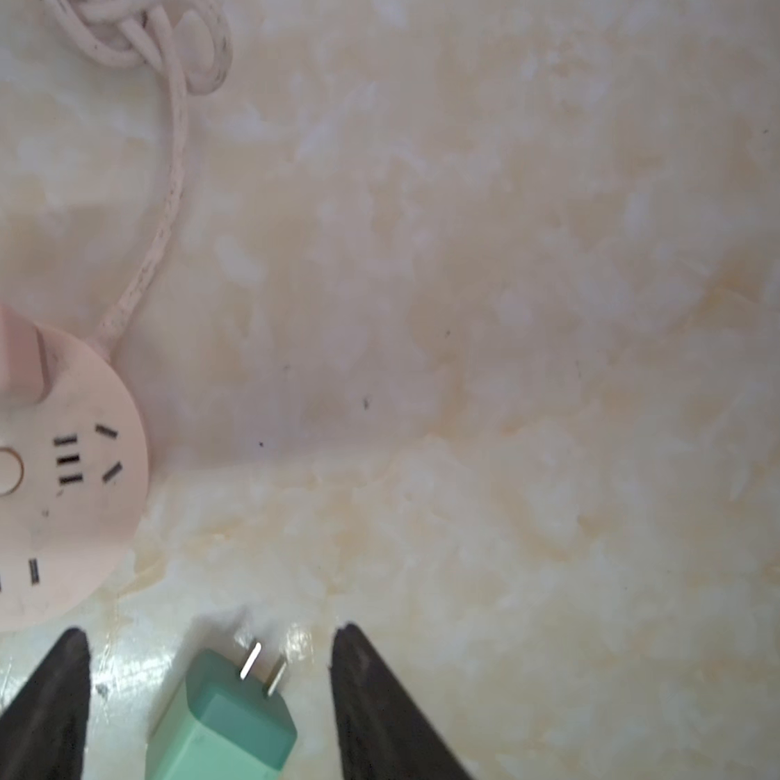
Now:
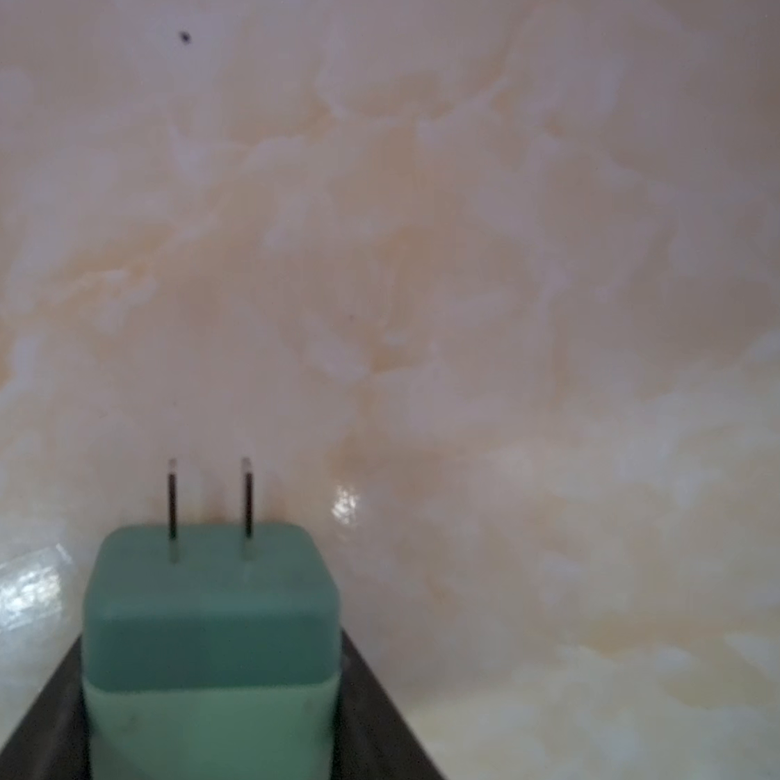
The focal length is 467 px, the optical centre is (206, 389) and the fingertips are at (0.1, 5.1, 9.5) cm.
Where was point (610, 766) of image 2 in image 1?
out of view
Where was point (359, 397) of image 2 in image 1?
[321, 606]
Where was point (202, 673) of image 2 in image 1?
[234, 736]
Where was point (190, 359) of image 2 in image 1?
[246, 579]
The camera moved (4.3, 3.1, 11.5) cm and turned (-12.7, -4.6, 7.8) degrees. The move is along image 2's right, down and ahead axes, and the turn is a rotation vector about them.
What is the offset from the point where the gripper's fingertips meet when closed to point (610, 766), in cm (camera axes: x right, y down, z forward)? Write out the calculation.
Match in image 1: out of view, so can't triangulate
Estimated depth ~ 11.0 cm
Right of the camera ~ 9.5 cm
Down from the camera ~ 8.3 cm
Offset = (right, down, depth) - fingertips = (9.5, 8.3, 11.0) - (0.1, 5.1, 9.5) = (9.4, 3.2, 1.5) cm
Between the fingers? no
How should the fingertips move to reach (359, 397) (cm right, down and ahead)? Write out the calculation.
Match in image 1: (321, 606)
Lens distortion: small, but non-square pixels can throw off triangulation
Estimated depth ~ 9.3 cm
Right of the camera = (x - centre x) * depth / focal length = (359 - 206) * 9.3 / 467 = 3.0 cm
Down from the camera = (y - centre y) * depth / focal length = (397 - 389) * 9.3 / 467 = 0.2 cm
Offset = (right, down, depth) - fingertips = (3.0, 0.2, 9.3) - (0.1, 5.1, 9.5) = (2.9, -4.9, -0.2) cm
Between the fingers? no
